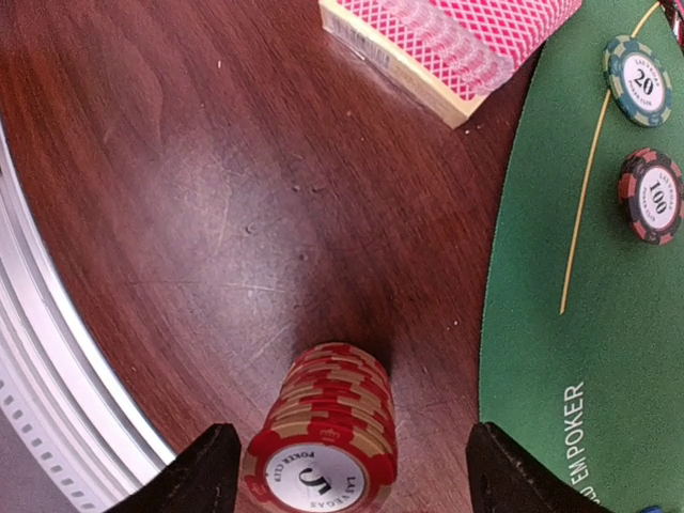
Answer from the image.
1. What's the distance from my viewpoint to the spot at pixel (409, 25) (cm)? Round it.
10 centimeters
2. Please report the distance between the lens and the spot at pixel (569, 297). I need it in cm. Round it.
13 centimeters
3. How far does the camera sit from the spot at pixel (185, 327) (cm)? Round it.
14 centimeters
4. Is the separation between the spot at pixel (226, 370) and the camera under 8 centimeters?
No
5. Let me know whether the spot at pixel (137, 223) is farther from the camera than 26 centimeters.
No
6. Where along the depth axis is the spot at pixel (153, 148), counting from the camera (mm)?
130 millimeters
